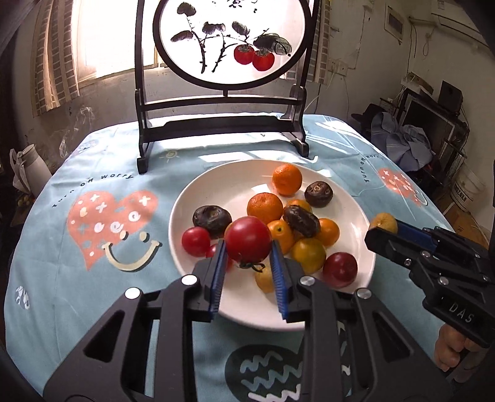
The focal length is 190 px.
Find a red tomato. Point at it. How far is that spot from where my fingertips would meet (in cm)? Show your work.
Where the fingertips would meet: at (247, 245), depth: about 13.1 cm
Red tomato: at (247, 239), depth: about 10.9 cm
Ahead = object depth - fingertip depth = 10.9 - 13.1 = -2.2 cm
Right of the fingertips: about 0.0 cm
Down from the fingertips: about -1.0 cm
Straight-line distance = sqrt(ahead^2 + right^2 + down^2) = sqrt((-2.2)^2 + 0.0^2 + (-1.0)^2) = 2.4 cm
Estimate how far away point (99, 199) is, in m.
0.233
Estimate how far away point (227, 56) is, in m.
0.290
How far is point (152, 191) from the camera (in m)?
0.269
